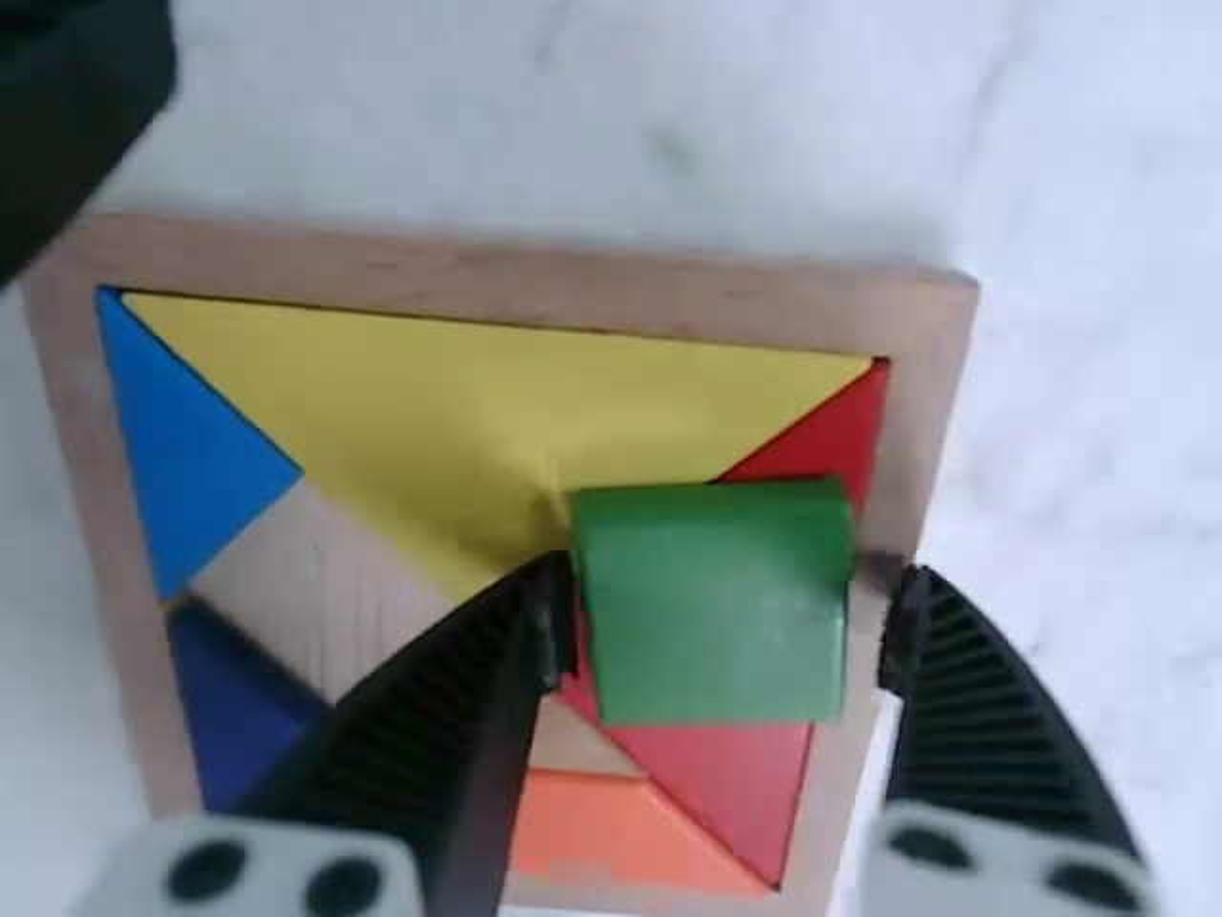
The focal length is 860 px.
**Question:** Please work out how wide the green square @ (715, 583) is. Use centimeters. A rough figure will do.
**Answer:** About 4 centimeters, judging by the image.

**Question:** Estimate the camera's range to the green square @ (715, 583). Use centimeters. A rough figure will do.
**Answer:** 12 centimeters or so.

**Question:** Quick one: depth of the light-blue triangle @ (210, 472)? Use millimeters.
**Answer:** 124 millimeters or so.

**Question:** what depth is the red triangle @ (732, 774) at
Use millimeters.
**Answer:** 143 millimeters or so.

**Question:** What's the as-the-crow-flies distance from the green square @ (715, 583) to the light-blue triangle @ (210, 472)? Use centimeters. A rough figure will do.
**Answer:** It comes to 7 centimeters.

